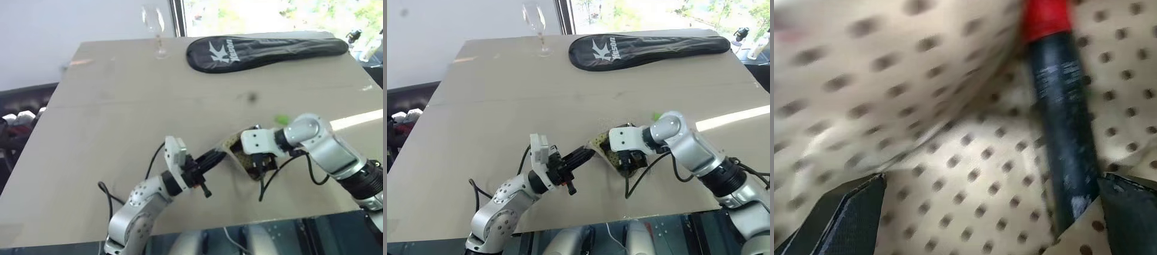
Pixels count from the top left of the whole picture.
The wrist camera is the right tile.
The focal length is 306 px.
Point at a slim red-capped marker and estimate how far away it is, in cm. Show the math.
Pixel: (1065, 125)
Opposite edges: (1037, 103), (1085, 95)
Apparent size = √((1085 − 1037)² + (103 − 95)²) = 49 px
True size ≈ 1.5 cm
Distance from the camera = focal length × true size ÷ apparent size = 306 × 1.5 ÷ 49 = 9.4 cm
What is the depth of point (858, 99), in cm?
7.3
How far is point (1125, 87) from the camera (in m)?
0.107
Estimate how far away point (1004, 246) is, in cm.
10.8
